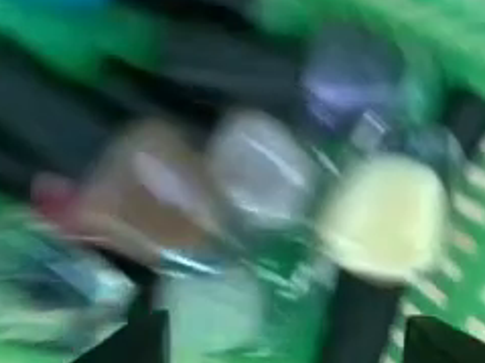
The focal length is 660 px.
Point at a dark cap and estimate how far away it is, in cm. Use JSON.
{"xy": [341, 347], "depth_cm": 13.7}
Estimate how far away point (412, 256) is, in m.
0.126
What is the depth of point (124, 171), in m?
0.119
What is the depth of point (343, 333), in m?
0.136
